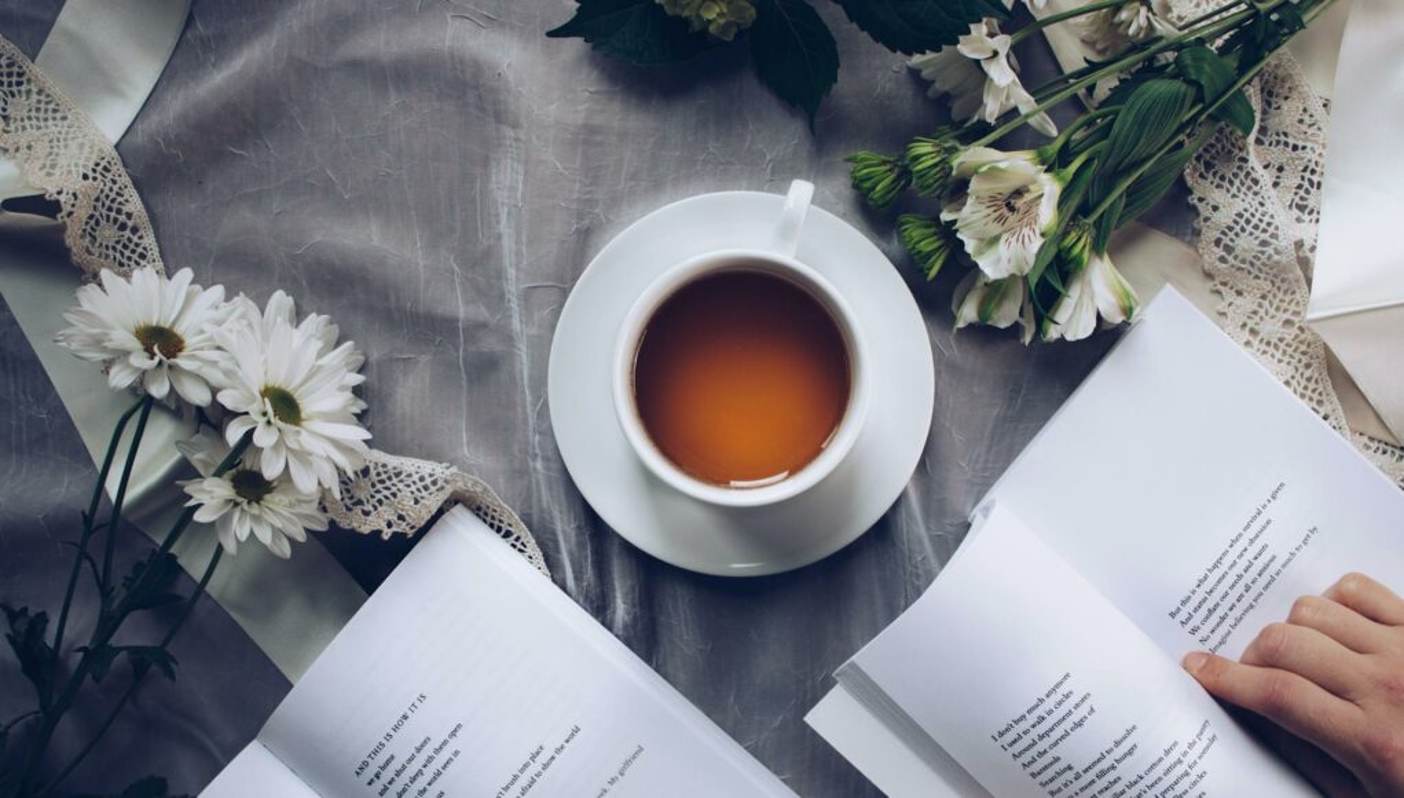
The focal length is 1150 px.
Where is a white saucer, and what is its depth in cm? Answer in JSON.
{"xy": [693, 518], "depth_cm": 43.4}
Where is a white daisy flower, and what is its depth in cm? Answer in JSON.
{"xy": [293, 394], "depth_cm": 40.9}
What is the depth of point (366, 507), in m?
0.43
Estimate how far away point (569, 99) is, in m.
0.46
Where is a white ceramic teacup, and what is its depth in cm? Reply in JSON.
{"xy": [790, 273], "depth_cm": 40.7}
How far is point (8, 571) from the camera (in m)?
0.46
